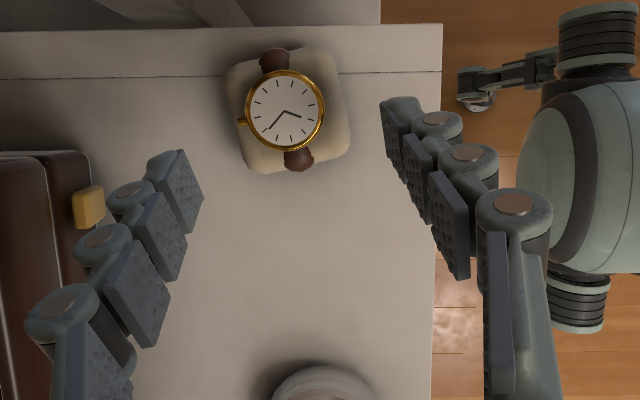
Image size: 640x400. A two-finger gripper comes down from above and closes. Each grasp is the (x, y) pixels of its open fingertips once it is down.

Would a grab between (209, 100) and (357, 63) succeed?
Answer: Yes

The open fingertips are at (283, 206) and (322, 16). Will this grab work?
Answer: Yes

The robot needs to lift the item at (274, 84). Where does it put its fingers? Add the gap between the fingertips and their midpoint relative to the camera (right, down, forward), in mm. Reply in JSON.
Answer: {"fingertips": [[214, 126], [365, 95]], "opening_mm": 72, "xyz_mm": [-14, -41, 202]}

